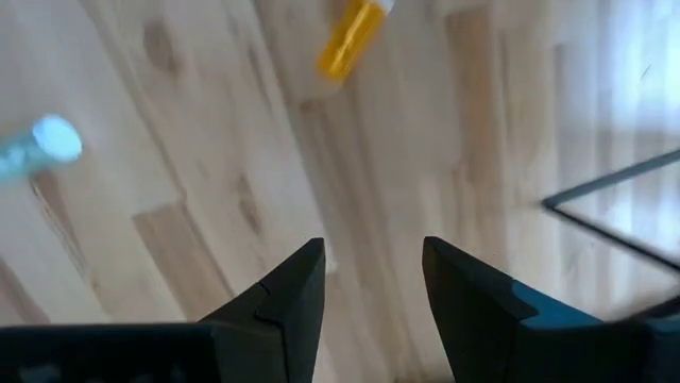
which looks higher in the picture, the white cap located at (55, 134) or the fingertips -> the white cap located at (55, 134)
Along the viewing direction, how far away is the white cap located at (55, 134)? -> 217 millimetres
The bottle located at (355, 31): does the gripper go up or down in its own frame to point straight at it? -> up
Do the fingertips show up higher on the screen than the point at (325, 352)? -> yes
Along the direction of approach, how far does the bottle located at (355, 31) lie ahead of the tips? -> 166 millimetres
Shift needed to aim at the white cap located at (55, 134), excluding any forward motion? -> left: 196 millimetres, up: 14 millimetres
